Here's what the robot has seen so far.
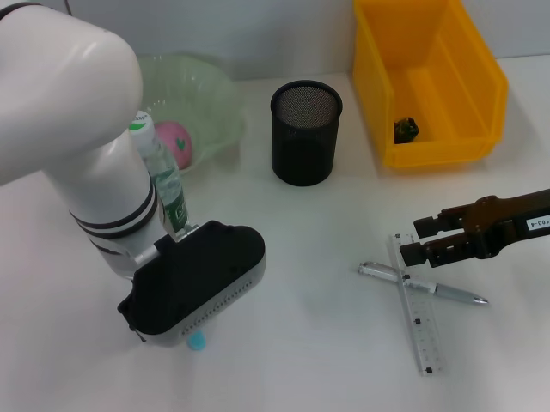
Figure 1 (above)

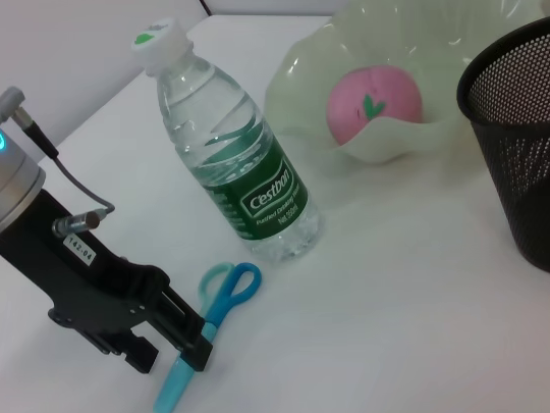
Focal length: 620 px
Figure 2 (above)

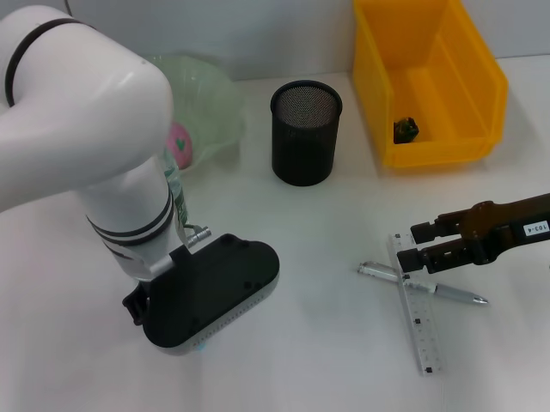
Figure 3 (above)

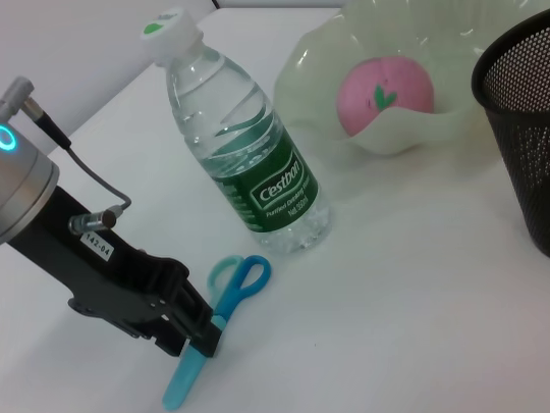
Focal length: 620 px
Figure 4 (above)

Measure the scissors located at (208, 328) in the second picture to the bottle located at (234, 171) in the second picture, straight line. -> 11.2 centimeters
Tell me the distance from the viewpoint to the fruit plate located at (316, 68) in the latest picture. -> 53.3 centimeters
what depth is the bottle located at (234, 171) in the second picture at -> 37.1 centimeters
